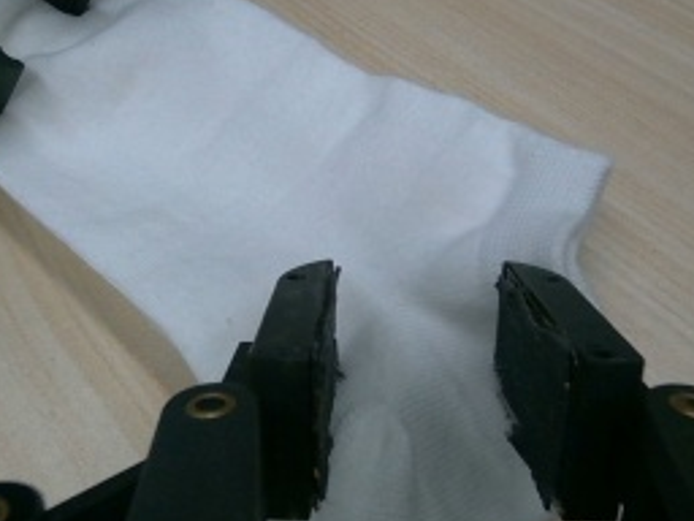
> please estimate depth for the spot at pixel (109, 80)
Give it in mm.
Approximately 152 mm.
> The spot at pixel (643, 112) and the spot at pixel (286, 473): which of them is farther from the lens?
The spot at pixel (643, 112) is farther.
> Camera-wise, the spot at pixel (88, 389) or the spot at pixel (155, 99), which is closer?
The spot at pixel (88, 389) is closer to the camera.
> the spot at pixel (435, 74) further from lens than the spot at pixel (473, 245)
yes
